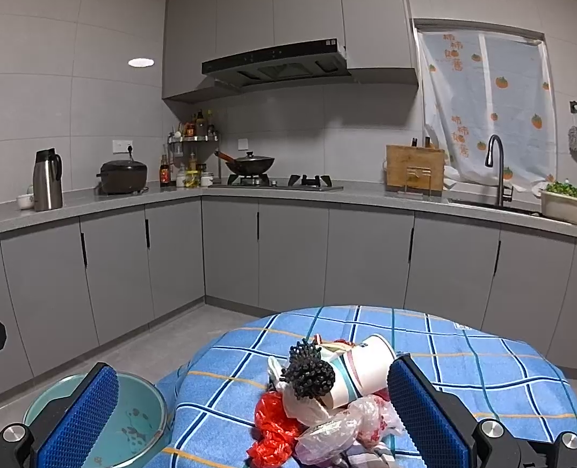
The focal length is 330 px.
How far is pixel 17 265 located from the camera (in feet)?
3.159

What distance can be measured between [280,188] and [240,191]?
0.734ft

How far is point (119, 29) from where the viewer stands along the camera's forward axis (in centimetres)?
177.3

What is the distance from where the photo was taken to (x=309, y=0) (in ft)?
5.473

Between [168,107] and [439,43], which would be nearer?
[439,43]

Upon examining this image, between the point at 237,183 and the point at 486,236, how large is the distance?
1.492 metres

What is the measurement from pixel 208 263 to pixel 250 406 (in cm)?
172.2

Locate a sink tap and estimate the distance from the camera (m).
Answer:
[500,168], 1.614 m

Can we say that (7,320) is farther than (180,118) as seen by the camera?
No

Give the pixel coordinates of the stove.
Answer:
(279, 186)

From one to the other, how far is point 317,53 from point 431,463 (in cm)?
184.3

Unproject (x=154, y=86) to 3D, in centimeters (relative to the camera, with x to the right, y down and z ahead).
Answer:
(-95.9, -113.5, 216.1)

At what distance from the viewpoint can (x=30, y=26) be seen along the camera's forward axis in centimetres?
118.9

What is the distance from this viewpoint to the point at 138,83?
79.92 inches

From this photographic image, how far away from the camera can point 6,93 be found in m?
1.177

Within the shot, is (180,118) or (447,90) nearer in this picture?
(447,90)

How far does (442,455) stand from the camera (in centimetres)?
6.9

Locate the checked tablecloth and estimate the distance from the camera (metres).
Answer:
(496, 373), 0.432 metres

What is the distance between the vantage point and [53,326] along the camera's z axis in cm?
112.2

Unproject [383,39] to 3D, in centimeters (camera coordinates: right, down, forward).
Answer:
(54.8, -107.6, 155.7)
